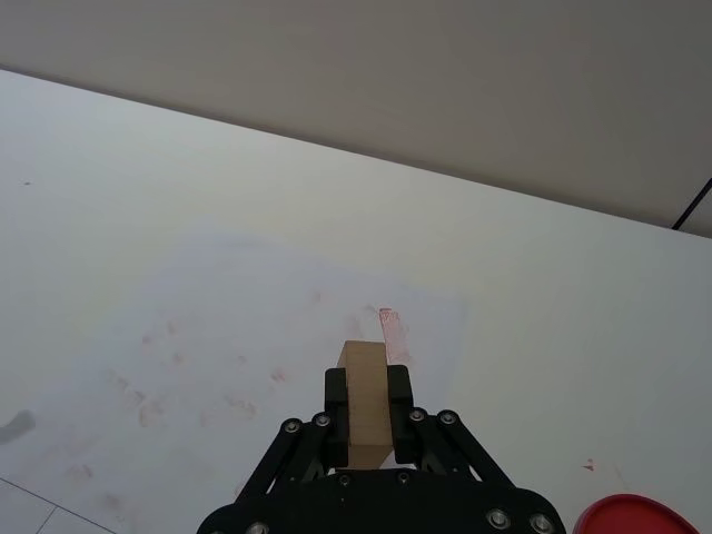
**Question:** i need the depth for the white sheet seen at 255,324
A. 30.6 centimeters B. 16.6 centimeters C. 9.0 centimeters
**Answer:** A

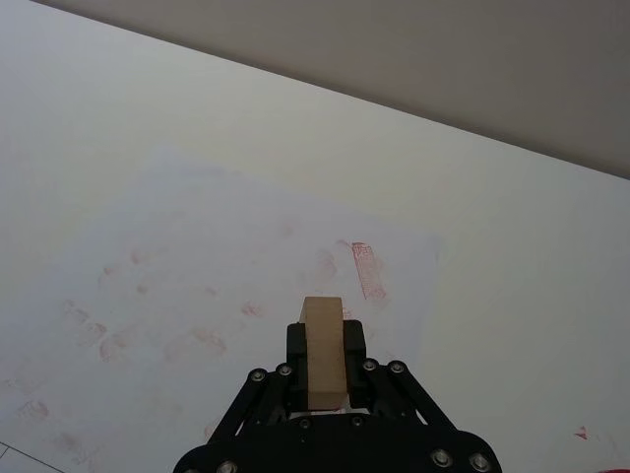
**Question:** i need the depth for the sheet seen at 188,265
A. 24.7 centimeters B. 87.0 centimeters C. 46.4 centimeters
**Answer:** A

